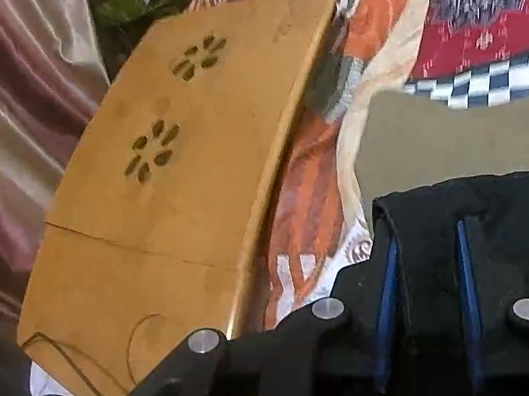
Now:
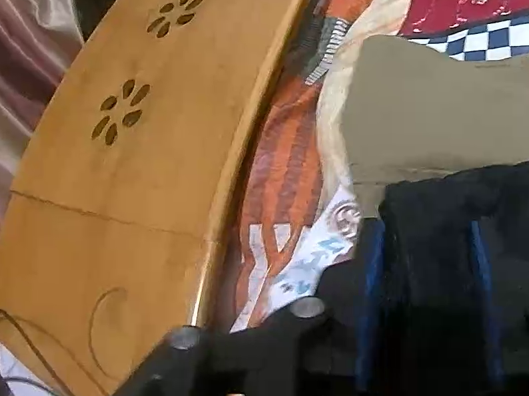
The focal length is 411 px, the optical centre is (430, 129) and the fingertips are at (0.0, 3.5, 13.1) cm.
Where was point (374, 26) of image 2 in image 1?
[388, 67]
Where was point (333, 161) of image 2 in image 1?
[351, 198]
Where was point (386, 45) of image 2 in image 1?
[394, 99]
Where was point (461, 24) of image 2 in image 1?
[465, 67]
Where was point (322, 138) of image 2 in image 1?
[342, 177]
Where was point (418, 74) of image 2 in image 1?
[424, 124]
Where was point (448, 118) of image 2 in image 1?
[447, 167]
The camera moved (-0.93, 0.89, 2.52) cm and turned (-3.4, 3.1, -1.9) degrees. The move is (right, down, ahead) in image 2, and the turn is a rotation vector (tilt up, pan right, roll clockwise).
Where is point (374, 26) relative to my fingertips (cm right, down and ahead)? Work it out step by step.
Same point in image 1: (388, 67)
Lens distortion: too large to triangulate
Depth by eye ~ 33.6 cm
Right of the camera ~ -4.7 cm
Down from the camera ~ -8.7 cm
From the fingertips = (right, down, depth) - fingertips = (-4.7, -8.7, 33.6) - (0.0, 3.5, 13.1) = (-4.7, -12.2, 20.5) cm
Between the fingers? no
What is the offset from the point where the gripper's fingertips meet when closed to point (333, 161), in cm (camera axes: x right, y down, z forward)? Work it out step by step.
Same point in image 1: (351, 198)
Lens distortion: too large to triangulate
Depth by eye ~ 22.3 cm
Right of the camera ~ -5.4 cm
Down from the camera ~ 1.8 cm
From the fingertips = (right, down, depth) - fingertips = (-5.4, 1.8, 22.3) - (0.0, 3.5, 13.1) = (-5.4, -1.7, 9.2) cm
Between the fingers? no
